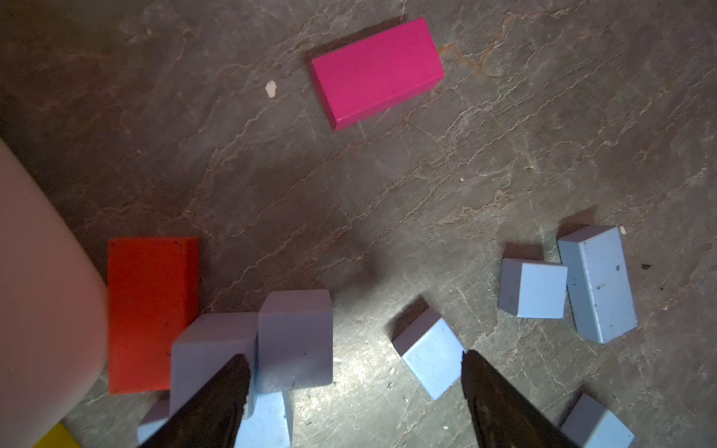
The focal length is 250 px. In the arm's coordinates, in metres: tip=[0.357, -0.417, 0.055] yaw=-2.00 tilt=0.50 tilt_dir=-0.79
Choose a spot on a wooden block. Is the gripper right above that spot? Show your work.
Wooden block: at (534, 280)
Going straight down, the gripper lands at: (341, 322)
Error right in the image ~ 0.104 m
Error up in the image ~ 0.019 m
Image right, in the arm's axes = (cos(yaw), sin(yaw)) = (cos(-2.00), sin(-2.00)) = (-0.416, -0.909)
Image up, in the arm's axes = (-sin(yaw), cos(yaw)) = (0.909, -0.416)
Move = error right * image right + error up * image up = 0.104 * (-0.416, -0.909) + 0.019 * (0.909, -0.416) = (-0.026, -0.102) m
Goal = tip + move = (0.357, -0.417) + (-0.026, -0.102) = (0.331, -0.519) m
Length of the move = sqrt((-0.026)**2 + (-0.102)**2) = 0.105 m
Lined up (within 0.02 m)? 0.105 >= 0.02, so no
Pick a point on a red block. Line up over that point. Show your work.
Red block: at (153, 266)
Going straight down, the gripper lands at: (341, 322)
Error right in the image ~ -0.080 m
Error up in the image ~ 0.034 m
Image right, in the arm's axes = (cos(yaw), sin(yaw)) = (cos(-2.00), sin(-2.00)) = (-0.416, -0.909)
Image up, in the arm's axes = (-sin(yaw), cos(yaw)) = (0.909, -0.416)
Move = error right * image right + error up * image up = -0.080 * (-0.416, -0.909) + 0.034 * (0.909, -0.416) = (0.064, 0.059) m
Goal = tip + move = (0.357, -0.417) + (0.064, 0.059) = (0.421, -0.358) m
Length of the move = sqrt(0.064**2 + 0.059**2) = 0.087 m
Lined up already (within 0.02 m)? 0.087 >= 0.02, so no
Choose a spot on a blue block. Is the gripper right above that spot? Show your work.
Blue block: at (591, 249)
Going straight down, the gripper lands at: (341, 322)
Error right in the image ~ 0.143 m
Error up in the image ~ 0.034 m
Image right, in the arm's axes = (cos(yaw), sin(yaw)) = (cos(-2.00), sin(-2.00)) = (-0.416, -0.909)
Image up, in the arm's axes = (-sin(yaw), cos(yaw)) = (0.909, -0.416)
Move = error right * image right + error up * image up = 0.143 * (-0.416, -0.909) + 0.034 * (0.909, -0.416) = (-0.029, -0.144) m
Goal = tip + move = (0.357, -0.417) + (-0.029, -0.144) = (0.328, -0.561) m
Length of the move = sqrt((-0.029)**2 + (-0.144)**2) = 0.147 m
Lined up (within 0.02 m)? 0.147 >= 0.02, so no
